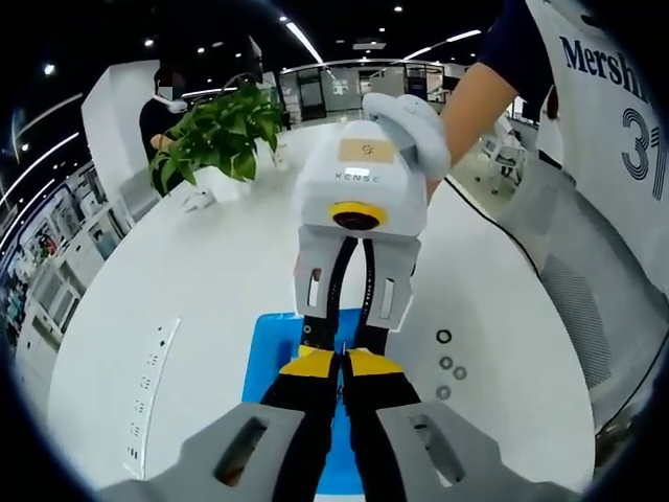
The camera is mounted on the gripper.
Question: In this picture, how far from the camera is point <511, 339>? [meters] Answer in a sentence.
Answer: The depth of point <511, 339> is 0.191 meters.

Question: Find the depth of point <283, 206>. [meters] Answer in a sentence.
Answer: Point <283, 206> is at a depth of 0.499 meters.

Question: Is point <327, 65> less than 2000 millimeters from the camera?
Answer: Nope.

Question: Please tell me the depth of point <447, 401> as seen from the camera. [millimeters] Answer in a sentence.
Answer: The camera is separated from point <447, 401> by 162 millimeters.

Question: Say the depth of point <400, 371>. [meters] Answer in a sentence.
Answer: The estimated depth of point <400, 371> from the camera is 0.082 meters.

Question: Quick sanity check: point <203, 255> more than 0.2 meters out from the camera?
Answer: Yep.

